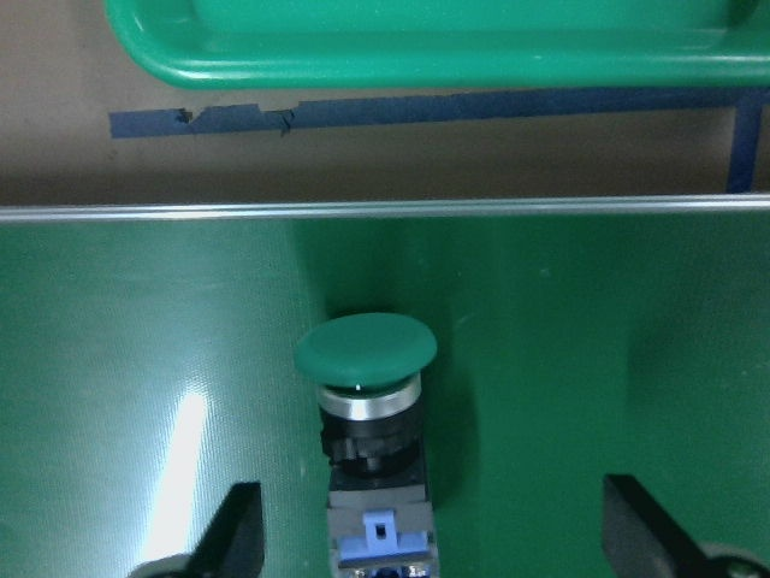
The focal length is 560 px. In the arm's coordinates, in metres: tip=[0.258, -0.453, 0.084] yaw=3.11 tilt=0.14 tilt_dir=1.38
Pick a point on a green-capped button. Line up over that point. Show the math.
Green-capped button: at (367, 349)
Where the gripper would land: (429, 494)
Offset right in the image ≈ -0.017 m
Offset up in the image ≈ 0.043 m
Image right, in the arm's axes = (cos(yaw), sin(yaw)) = (cos(3.11), sin(3.11)) = (-1.000, 0.032)
Image up, in the arm's axes = (-sin(yaw), cos(yaw)) = (-0.032, -1.000)
Move = offset right · image right + offset up · image up = -0.017 · (-1.000, 0.032) + 0.043 · (-0.032, -1.000) = (0.016, -0.044) m
Target = tip + move = (0.258, -0.453) + (0.016, -0.044) = (0.274, -0.497) m
Length of the move = √(0.016² + (-0.044)²) = 0.047 m
Lined up before the move (within 0.02 m)? 0.047 ≥ 0.02, so no
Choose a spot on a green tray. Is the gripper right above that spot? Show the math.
Green tray: at (194, 42)
Where the gripper would land: (429, 494)
Offset right in the image ≈ -0.080 m
Offset up in the image ≈ 0.136 m
Image right, in the arm's axes = (cos(yaw), sin(yaw)) = (cos(3.11), sin(3.11)) = (-1.000, 0.032)
Image up, in the arm's axes = (-sin(yaw), cos(yaw)) = (-0.032, -1.000)
Move = offset right · image right + offset up · image up = -0.080 · (-1.000, 0.032) + 0.136 · (-0.032, -1.000) = (0.076, -0.139) m
Target = tip + move = (0.258, -0.453) + (0.076, -0.139) = (0.334, -0.592) m
Length of the move = √(0.076² + (-0.139)²) = 0.158 m
Lined up (within 0.02 m)? 0.158 ≥ 0.02, so no
